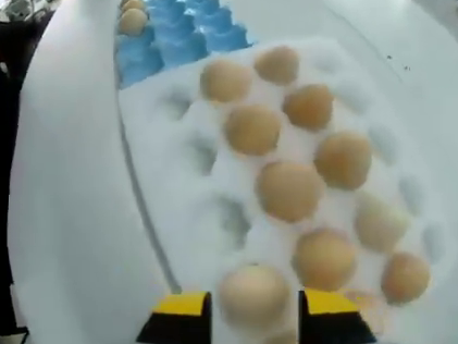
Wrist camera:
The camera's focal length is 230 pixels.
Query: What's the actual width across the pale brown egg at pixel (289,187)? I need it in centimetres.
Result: About 4.3 centimetres.
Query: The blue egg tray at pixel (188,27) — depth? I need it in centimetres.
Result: Roughly 21.5 centimetres from the viewpoint.
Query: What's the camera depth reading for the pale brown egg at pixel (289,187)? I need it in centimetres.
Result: I'd say 14.5 centimetres.
